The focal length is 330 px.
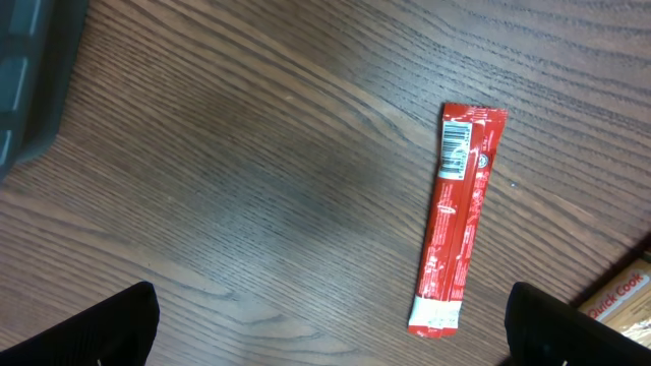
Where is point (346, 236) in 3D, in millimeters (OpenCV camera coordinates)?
(12, 34, 218)

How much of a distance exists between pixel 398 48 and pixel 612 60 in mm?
118

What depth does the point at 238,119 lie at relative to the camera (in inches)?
7.79

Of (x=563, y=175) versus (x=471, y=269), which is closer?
(x=563, y=175)

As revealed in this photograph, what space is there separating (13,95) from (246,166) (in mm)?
119

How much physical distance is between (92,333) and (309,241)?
153 millimetres

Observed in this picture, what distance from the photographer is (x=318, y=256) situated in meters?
0.223

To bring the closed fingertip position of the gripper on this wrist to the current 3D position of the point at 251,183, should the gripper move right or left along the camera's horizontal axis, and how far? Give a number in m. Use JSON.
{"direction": "left", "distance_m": 0.047}

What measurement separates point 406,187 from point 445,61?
7.6 centimetres

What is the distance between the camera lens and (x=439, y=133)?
0.195m

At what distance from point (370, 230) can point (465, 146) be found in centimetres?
7.7

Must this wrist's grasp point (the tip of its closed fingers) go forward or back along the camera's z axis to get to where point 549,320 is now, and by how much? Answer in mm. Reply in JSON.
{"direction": "back", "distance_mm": 24}

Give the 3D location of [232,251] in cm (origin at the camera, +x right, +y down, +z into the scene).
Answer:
(-6.5, 4.6, 22.5)

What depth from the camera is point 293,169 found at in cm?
20.6

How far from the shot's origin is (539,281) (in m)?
0.221

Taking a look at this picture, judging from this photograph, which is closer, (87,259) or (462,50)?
(462,50)

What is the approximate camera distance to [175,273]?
0.233 m

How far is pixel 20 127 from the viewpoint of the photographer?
173mm

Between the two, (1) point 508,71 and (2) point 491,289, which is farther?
(2) point 491,289

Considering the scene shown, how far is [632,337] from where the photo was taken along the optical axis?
0.208 m

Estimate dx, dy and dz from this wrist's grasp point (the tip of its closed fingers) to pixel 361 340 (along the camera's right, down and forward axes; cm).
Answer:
(2.6, 8.1, 14.7)

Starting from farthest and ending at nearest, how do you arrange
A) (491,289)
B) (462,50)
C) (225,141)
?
(491,289), (225,141), (462,50)

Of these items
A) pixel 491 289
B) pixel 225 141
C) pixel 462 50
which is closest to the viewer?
pixel 462 50

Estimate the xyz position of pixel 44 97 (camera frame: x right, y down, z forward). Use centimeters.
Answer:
(-16.0, -4.9, 18.5)

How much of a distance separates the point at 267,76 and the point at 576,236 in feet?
0.715

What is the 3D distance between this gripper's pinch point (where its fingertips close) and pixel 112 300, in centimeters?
5.4

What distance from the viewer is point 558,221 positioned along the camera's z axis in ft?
0.681
